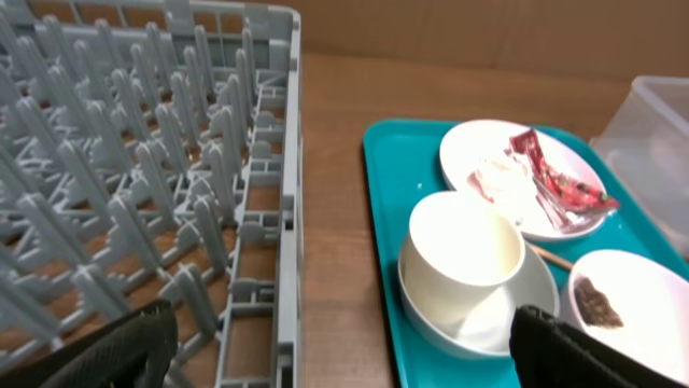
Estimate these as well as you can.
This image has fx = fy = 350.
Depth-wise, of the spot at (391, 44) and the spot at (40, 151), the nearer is the spot at (40, 151).
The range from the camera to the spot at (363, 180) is 39 centimeters.
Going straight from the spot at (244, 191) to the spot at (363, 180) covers 13 centimeters.
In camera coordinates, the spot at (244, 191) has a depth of 34 centimeters.
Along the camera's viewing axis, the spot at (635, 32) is 58 centimeters out.
